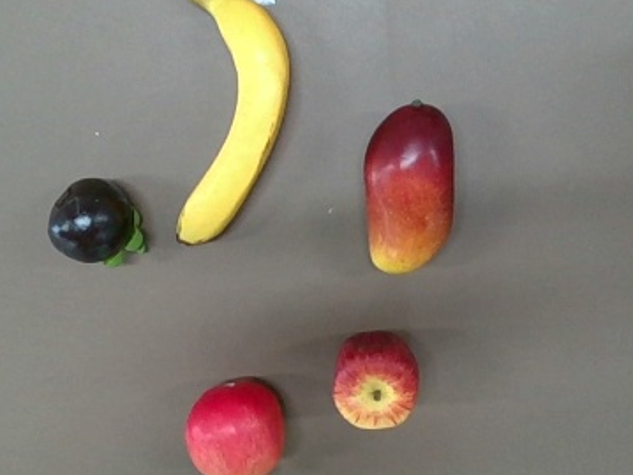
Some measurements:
Q1. Where along the depth axis is the apple @ (378, 380), counting from the camera? Answer in mm. Use a full sentence.
A1. Looking through the camera, the apple @ (378, 380) is about 490 mm away.

Q2. Is the banana @ (238, 110) more than 300 mm from where the picture was taken? Reply YES or NO.
A2. YES

Q3. The spot at (579, 149): more than 400 mm from the lens or not? Reply YES or NO.
A3. YES

Q4. If I'm looking through this camera, how far away is the spot at (87, 113)? Answer in mm. Use a full sentence.
A4. The camera is separated from the spot at (87, 113) by 524 mm.

Q5. Please tell me the depth of the spot at (434, 48) as seen from the camera. Answer in mm. Use a full sentence.
A5. The spot at (434, 48) lies at roughly 491 mm from the camera.

Q6. What distance separates the banana @ (238, 110) from the apple @ (378, 380)? Answer in mm. Use a full sentence.
A6. The 3D distance between the banana @ (238, 110) and the apple @ (378, 380) comes to 215 mm.

